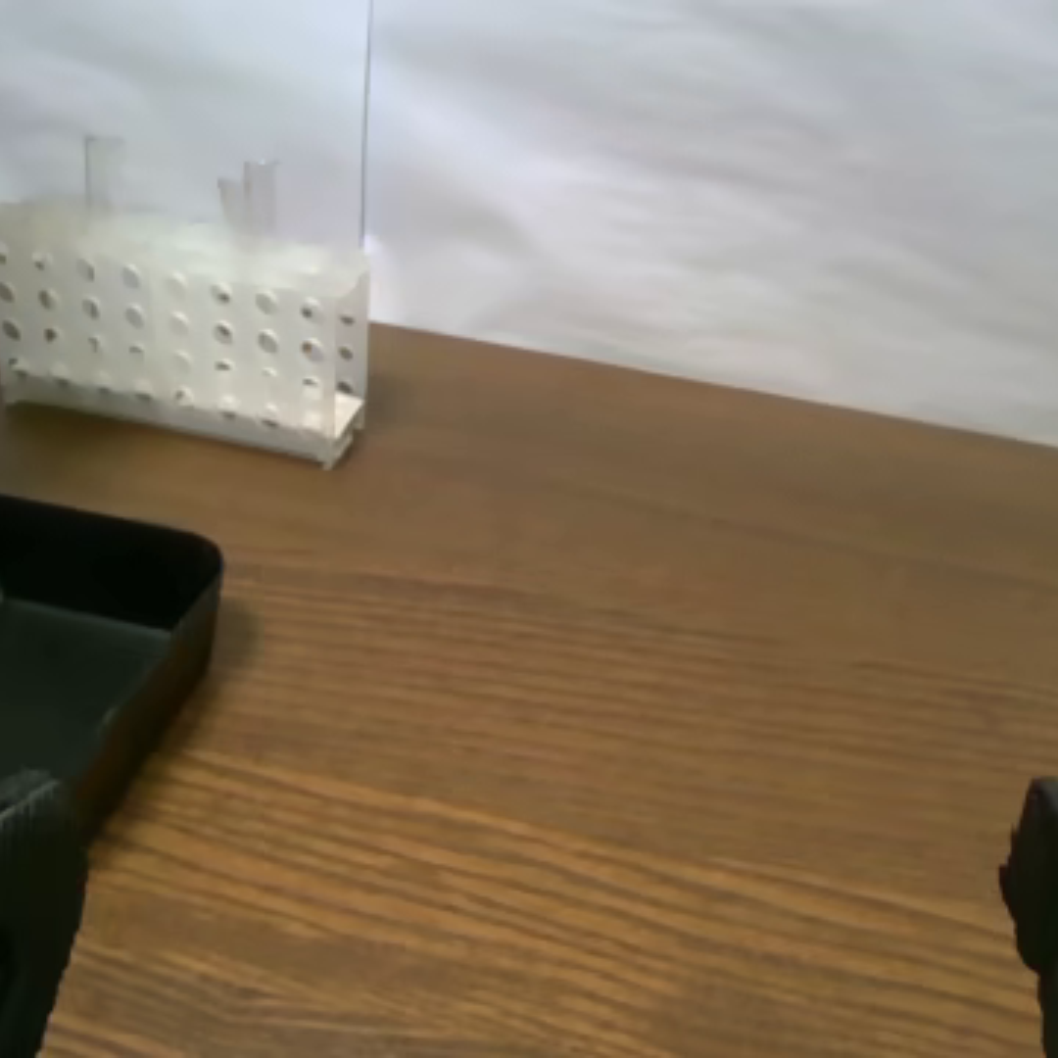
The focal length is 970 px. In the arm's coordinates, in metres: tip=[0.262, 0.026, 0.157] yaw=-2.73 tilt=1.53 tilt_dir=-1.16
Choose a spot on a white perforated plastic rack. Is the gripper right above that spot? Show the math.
White perforated plastic rack: at (177, 324)
Spot straight below the gripper: below the picture
Error right in the picture: about -0.173 m
Error up in the picture: about 0.377 m
Picture right, in the arm's axes = (cos(yaw), sin(yaw)) = (cos(-2.73), sin(-2.73)) = (-0.916, -0.400)
Picture up, in the arm's axes = (-sin(yaw), cos(yaw)) = (0.400, -0.916)
Move = error right * picture right + error up * picture up = -0.173 * (-0.916, -0.400) + 0.377 * (0.400, -0.916) = (0.309, -0.276) m
Goal = tip + move = (0.262, 0.026) + (0.309, -0.276) = (0.571, -0.250) m
Distance to move = sqrt(0.309^2 + (-0.276)^2) = 0.414 m
Lined up (within 0.02 m)? 0.414 >= 0.02, so no
